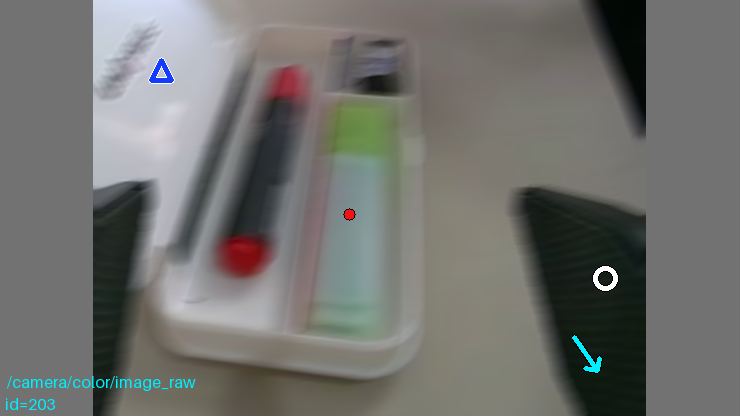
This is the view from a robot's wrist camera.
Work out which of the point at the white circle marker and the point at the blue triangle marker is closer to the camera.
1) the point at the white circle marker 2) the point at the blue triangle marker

1

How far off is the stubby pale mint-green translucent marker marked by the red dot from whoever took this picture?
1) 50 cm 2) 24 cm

2

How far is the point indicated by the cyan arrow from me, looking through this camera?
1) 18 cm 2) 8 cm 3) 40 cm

2

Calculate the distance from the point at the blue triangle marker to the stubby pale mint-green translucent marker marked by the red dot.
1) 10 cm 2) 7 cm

1

